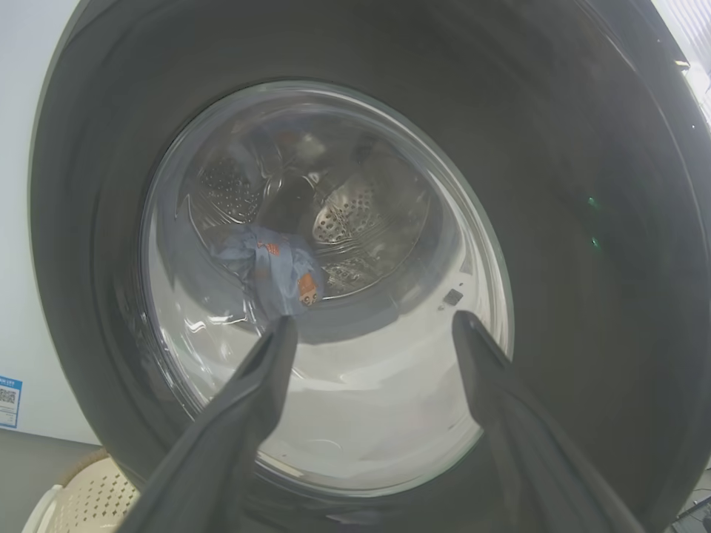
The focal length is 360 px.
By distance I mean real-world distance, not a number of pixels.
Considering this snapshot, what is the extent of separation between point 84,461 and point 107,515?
12.8 cm

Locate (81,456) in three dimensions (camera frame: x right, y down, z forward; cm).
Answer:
(-36.7, 25.5, 49.7)

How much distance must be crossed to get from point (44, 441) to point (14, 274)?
27.7 cm

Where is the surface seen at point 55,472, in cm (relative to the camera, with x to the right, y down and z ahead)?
(-37.8, 26.1, 46.6)

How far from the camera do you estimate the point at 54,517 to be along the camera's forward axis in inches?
14.63

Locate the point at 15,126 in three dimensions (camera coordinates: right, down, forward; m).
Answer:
(-0.247, -0.102, 0.264)

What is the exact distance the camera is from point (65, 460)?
48.2 centimetres

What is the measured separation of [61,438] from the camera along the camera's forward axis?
0.473 metres

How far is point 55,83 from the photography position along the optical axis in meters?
0.223

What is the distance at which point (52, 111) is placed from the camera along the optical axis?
0.229 m

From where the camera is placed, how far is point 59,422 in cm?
45.6

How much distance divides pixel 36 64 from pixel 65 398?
36.6 cm

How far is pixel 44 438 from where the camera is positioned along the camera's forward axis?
472 millimetres

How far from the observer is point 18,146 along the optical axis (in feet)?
0.893

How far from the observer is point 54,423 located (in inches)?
17.95
